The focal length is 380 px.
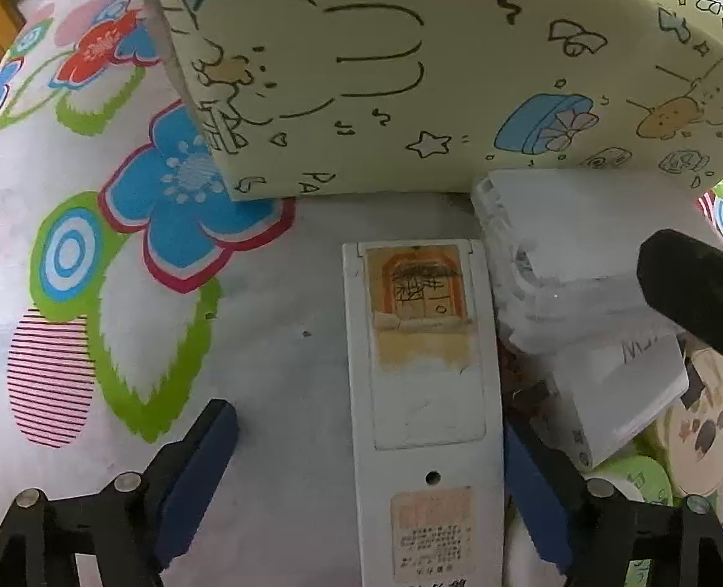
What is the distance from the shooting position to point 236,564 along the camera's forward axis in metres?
0.102

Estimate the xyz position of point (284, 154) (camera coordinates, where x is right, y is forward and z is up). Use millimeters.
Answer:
(-22, 105, 41)

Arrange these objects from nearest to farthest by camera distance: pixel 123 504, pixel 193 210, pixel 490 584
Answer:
pixel 123 504 < pixel 490 584 < pixel 193 210

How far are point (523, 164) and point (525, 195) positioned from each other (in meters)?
0.017

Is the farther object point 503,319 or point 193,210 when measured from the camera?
point 193,210

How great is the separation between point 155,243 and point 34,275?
67 mm

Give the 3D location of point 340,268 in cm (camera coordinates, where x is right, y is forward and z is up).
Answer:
(-0.7, 13.0, 0.8)

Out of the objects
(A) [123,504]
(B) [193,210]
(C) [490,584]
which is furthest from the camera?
(B) [193,210]

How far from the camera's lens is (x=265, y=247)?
5.13 inches

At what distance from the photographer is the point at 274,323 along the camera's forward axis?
0.124 meters

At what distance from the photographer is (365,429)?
10.0 cm

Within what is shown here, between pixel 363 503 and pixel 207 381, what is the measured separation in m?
0.064

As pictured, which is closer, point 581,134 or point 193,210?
point 581,134

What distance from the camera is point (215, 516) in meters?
0.106

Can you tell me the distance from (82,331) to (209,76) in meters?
0.108

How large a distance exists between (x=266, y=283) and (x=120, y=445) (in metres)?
0.081

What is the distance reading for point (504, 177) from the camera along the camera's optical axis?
0.107 m

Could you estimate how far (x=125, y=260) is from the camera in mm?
126

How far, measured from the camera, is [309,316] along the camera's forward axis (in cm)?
12.5

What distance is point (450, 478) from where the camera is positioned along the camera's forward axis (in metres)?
0.097

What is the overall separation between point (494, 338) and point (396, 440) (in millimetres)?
40

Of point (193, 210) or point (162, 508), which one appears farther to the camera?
point (193, 210)

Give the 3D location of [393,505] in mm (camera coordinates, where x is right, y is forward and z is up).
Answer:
(9, 95, -59)
